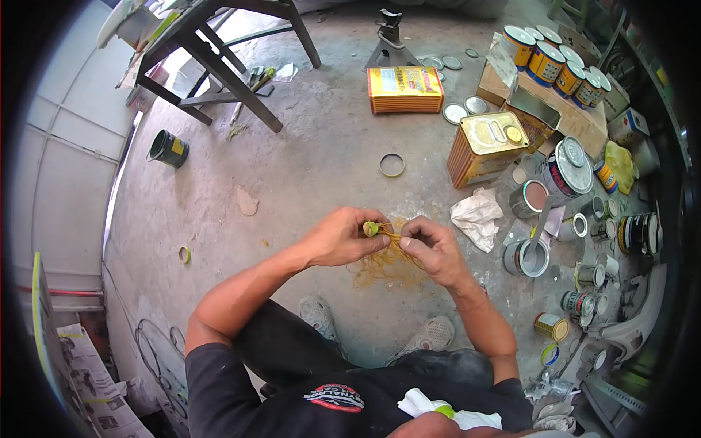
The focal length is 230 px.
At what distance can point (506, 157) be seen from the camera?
1.477 feet

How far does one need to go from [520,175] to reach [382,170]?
0.48m

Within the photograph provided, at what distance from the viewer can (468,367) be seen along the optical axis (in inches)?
9.31

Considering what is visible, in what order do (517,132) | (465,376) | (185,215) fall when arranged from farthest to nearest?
(185,215) → (517,132) → (465,376)

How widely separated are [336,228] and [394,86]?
61.4 centimetres

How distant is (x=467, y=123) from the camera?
1.436 ft

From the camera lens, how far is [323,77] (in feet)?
2.78

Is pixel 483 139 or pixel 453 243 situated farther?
pixel 483 139

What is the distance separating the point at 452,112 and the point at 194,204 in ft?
4.05

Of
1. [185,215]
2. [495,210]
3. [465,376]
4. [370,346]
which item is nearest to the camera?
[465,376]

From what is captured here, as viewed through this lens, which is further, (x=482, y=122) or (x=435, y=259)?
(x=482, y=122)

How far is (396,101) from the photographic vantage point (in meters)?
0.66

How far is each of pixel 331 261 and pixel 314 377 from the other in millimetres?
275

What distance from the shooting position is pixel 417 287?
2.102ft

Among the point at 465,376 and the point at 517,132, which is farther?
the point at 517,132

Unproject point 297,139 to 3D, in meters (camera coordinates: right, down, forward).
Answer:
(-0.226, -0.327, 0.812)

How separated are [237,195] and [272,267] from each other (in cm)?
70.9

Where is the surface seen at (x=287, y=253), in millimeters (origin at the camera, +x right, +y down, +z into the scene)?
(-90, 38, 283)

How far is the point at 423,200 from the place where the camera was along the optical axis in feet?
2.22

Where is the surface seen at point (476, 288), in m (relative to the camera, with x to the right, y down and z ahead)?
(0.184, 0.099, 0.296)

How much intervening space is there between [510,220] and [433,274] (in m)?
0.52

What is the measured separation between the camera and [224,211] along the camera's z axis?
2.785 feet

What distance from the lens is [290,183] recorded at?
0.79m
